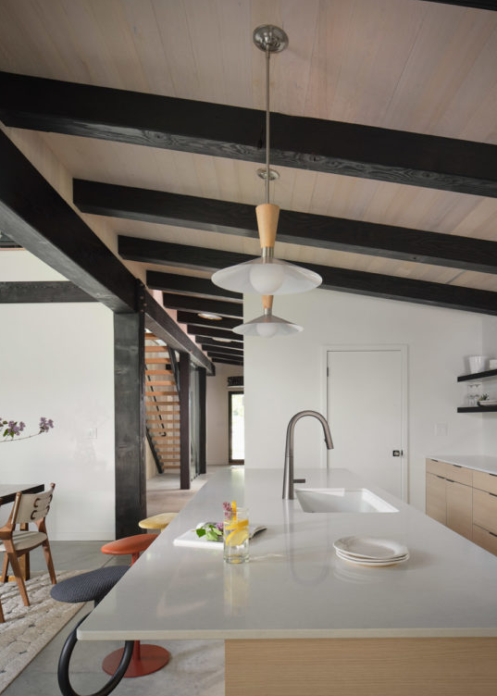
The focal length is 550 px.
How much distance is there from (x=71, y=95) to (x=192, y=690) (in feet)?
8.97

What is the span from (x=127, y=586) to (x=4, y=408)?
4649 millimetres

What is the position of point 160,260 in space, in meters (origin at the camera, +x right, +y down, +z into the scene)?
(-0.77, -0.77, 4.82)

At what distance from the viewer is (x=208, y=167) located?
3149 millimetres

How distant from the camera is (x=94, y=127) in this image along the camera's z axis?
2.44 m

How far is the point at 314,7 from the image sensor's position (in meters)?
1.72

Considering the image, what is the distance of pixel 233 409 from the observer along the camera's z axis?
12.9 m

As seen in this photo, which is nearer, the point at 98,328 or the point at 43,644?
the point at 43,644

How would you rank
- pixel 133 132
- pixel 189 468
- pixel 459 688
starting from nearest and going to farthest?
pixel 459 688 → pixel 133 132 → pixel 189 468

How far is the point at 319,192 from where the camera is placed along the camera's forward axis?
10.8 ft

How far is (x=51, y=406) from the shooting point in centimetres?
556

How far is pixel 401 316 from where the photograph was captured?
5.59m

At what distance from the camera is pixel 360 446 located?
554cm

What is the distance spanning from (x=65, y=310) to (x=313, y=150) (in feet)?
12.7

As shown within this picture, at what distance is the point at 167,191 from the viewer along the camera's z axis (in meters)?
3.65

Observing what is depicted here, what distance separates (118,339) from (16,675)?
10.2 feet

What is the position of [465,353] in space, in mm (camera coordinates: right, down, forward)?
(2178, 50, 5522)

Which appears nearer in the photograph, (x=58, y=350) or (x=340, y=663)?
(x=340, y=663)

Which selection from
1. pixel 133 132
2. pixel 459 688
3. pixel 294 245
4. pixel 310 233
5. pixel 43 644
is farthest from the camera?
pixel 294 245

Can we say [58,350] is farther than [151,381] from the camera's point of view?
No

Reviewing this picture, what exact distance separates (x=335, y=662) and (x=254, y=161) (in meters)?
2.02

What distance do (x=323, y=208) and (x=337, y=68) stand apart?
5.13ft

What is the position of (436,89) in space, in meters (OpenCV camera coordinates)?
(0.71, -0.98, 2.07)
